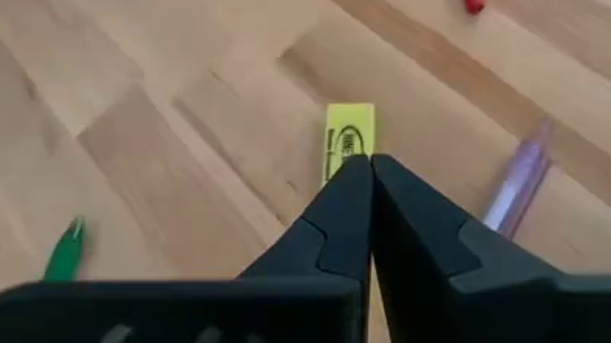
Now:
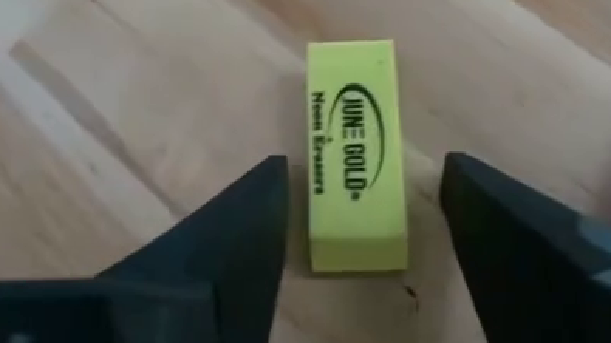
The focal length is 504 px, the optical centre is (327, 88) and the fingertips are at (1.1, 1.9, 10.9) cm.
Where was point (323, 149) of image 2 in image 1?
[331, 158]
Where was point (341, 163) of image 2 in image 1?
[339, 165]
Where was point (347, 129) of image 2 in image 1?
[344, 149]
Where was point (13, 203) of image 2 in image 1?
[170, 182]
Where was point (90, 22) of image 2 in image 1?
[214, 89]
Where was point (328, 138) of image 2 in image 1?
[334, 153]
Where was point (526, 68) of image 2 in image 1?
[449, 120]
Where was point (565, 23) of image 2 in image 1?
[473, 97]
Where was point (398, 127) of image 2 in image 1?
[372, 149]
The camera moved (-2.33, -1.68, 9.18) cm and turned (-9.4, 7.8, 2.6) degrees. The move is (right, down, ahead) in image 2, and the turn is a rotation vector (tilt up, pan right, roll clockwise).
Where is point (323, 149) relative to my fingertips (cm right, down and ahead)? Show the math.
Match in image 1: (331, 158)
Lens distortion: small
Corrected for the turn = (331, 158) rotated by (9.4, -7.8, -2.6) degrees = (263, 76)
Shift in y = 76 - 149 = -73 px
Pixels from centre = 76 - 88 = -12 px
Depth = (focal length * move down - pixels from centre * move ahead) / shift = (504 * (-1.68) - (-12) * 9.18) / (-73) = (-846.72 - (-110.16)) / (-73) = -736.56 / (-73) = 10.1 cm
Right of the camera = (x - centre x) * depth / focal length = (323 - 327) * 10.1 / 504 = -0.1 cm
Down from the camera = (y - centre y) * depth / focal length = (149 - 88) * 10.1 / 504 = 1.2 cm
From the fingertips = (right, down, depth) - fingertips = (-0.1, 1.2, 10.1) - (1.1, 1.9, 10.9) = (-1.2, -0.7, -0.8) cm
Between the fingers? yes
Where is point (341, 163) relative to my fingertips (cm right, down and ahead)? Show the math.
Match in image 1: (339, 165)
Lens distortion: small
Corrected for the turn = (339, 165) rotated by (9.4, -7.8, -2.6) degrees = (272, 83)
Shift in y = 83 - 163 = -80 px
Pixels from centre = 83 - 88 = -5 px
Depth = (focal length * move down - pixels from centre * move ahead) / shift = (504 * (-1.68) - (-5) * 9.18) / (-80) = (-846.72 - (-45.9)) / (-80) = -800.82 / (-80) = 10.0 cm
Right of the camera = (x - centre x) * depth / focal length = (341 - 327) * 10.0 / 504 = 0.3 cm
Down from the camera = (y - centre y) * depth / focal length = (163 - 88) * 10.0 / 504 = 1.5 cm
From the fingertips = (right, down, depth) - fingertips = (0.3, 1.5, 10.0) - (1.1, 1.9, 10.9) = (-0.8, -0.4, -0.9) cm
Between the fingers? yes
